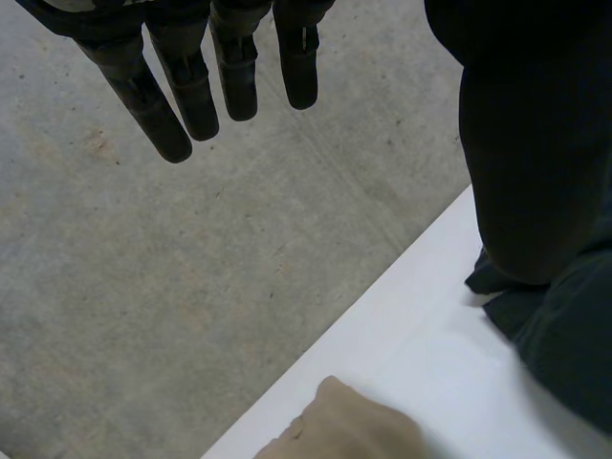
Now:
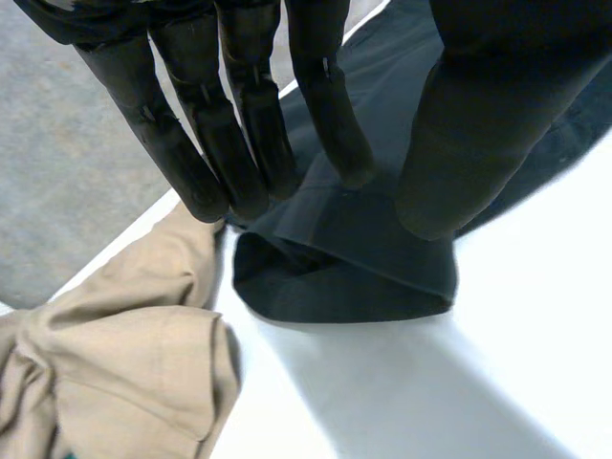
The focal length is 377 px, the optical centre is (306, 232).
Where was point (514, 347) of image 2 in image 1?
out of view
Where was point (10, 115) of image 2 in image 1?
[141, 291]
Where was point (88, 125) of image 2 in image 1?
[214, 296]
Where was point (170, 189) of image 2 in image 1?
[294, 364]
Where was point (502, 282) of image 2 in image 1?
out of view
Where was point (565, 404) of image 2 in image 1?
out of view
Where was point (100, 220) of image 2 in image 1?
[214, 405]
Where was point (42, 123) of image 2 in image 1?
[170, 297]
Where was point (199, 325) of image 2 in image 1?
out of view
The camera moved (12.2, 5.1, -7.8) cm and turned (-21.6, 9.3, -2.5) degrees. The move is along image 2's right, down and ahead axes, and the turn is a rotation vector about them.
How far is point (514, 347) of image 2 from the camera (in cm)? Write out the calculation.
In image 1: out of view, so can't triangulate
Depth by eye ~ 26.1 cm
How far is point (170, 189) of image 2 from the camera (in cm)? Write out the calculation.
In image 1: (294, 364)
Lens distortion: small
Corrected for the turn = (294, 364) rotated by (21.6, -9.3, 2.5) degrees = (231, 216)
Disparity in x = 231 - 170 = 61 px
Pixels from centre = 231 - 306 = -75 px
Depth = (focal length * move right - pixels from centre * move ahead) / disparity = (377 * 12.2 - (-75) * (-7.8)) / 61 = (4599.4 - 585) / 61 = 4014.4 / 61 = 65.8 cm
